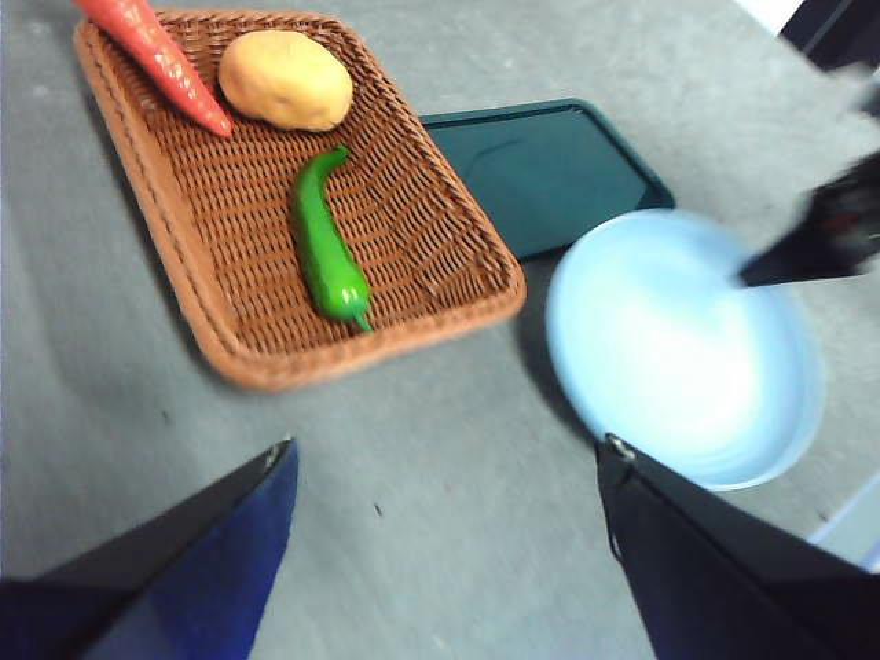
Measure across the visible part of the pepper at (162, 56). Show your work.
Physical size ≈ 2.5 cm
Edges: (146, 72), (175, 44)
Size in the image = √((175 - 146)² + (72 - 44)²) = 40 px
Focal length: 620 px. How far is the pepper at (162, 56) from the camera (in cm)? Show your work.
Depth = focal length × physical size / size in the image = 620 × 2.5 / 40 = 38.8 cm
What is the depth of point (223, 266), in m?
0.384
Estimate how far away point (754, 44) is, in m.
0.895
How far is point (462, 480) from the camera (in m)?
0.369
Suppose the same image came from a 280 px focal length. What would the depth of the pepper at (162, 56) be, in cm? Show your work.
Depth = focal length × physical size / size in the image = 280 × 2.5 / 40 = 17.5 cm
